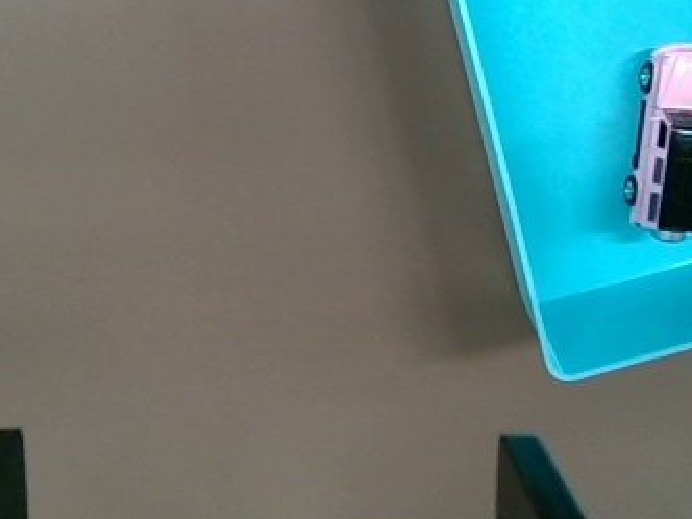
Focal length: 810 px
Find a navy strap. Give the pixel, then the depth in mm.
I don't see a navy strap.

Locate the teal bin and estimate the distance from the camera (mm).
(497,155), 483 millimeters

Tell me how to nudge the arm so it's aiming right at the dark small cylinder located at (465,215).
I can't tell, because I don't see any dark small cylinder.

